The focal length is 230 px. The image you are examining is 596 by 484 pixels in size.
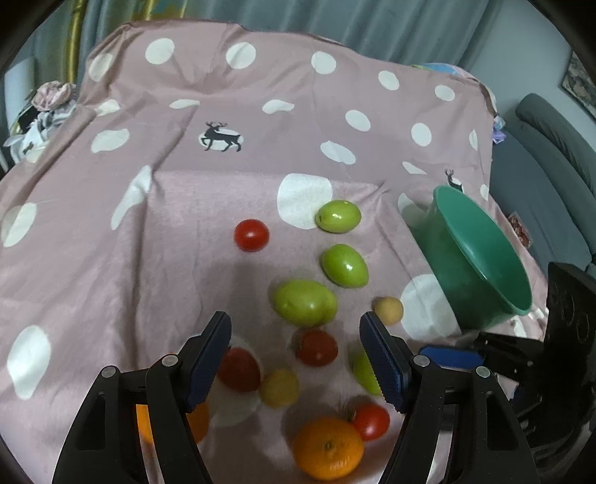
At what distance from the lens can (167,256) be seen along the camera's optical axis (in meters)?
0.169

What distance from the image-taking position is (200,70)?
34.3cm

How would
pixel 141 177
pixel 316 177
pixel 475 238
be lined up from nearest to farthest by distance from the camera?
pixel 141 177 → pixel 316 177 → pixel 475 238

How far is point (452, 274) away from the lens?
18.9cm

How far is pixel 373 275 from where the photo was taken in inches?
8.81

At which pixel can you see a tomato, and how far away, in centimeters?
[317,347], 14.7 centimeters

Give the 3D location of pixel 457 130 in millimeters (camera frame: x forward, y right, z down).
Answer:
(476, 475, -363)

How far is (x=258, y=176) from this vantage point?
22.6cm

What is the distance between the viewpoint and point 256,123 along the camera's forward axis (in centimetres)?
35.9

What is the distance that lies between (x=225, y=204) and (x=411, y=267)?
19.9cm

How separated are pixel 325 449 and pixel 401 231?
0.229m

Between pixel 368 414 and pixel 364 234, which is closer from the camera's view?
pixel 368 414

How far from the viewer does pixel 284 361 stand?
15.6 centimetres

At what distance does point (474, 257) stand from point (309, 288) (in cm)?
32.1

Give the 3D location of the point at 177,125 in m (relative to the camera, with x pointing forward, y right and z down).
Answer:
(0.291, -0.190, -0.207)

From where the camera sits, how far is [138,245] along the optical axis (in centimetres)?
14.9

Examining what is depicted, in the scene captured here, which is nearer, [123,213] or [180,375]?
[180,375]

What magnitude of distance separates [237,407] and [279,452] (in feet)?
0.143
